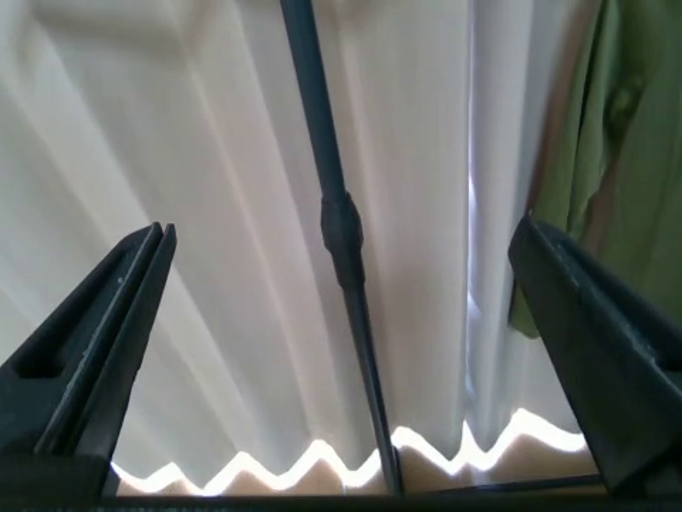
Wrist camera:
Taking 800 millimetres as the threshold, is the surface at (664, 132) beyond it from the camera?
[a] No
[b] Yes
Answer: [a] No
Could you estimate how far the surface at (510, 172) is from the camera?
[a] 1048 millimetres
[b] 2127 millimetres
[c] 4315 millimetres
[d] 517 millimetres
Answer: [d] 517 millimetres
Checking: how far is the surface at (358, 162) from the surface at (510, 172)?
[a] 183 millimetres
[b] 94 millimetres
[c] 357 millimetres
[d] 695 millimetres
Answer: [a] 183 millimetres
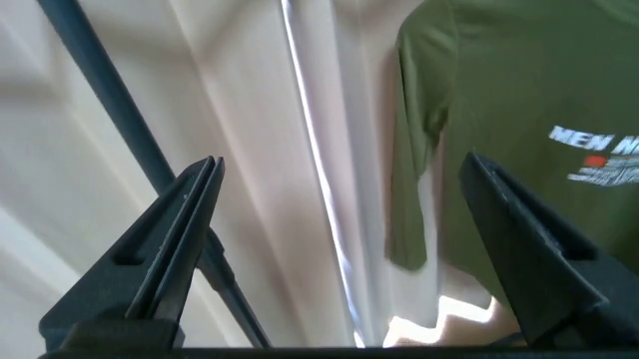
Taking 200 millimetres as the threshold, is the surface at (40, 118) beyond it from the camera?
[a] Yes
[b] No
Answer: [a] Yes
Could you estimate how far the surface at (235, 236) is from the camera?
[a] 582 millimetres
[b] 352 millimetres
[c] 963 millimetres
Answer: [a] 582 millimetres
Checking: how far is the surface at (40, 118) from the surface at (150, 333)?
[a] 286 millimetres
[b] 195 millimetres
[c] 420 millimetres
[d] 133 millimetres
Answer: [c] 420 millimetres
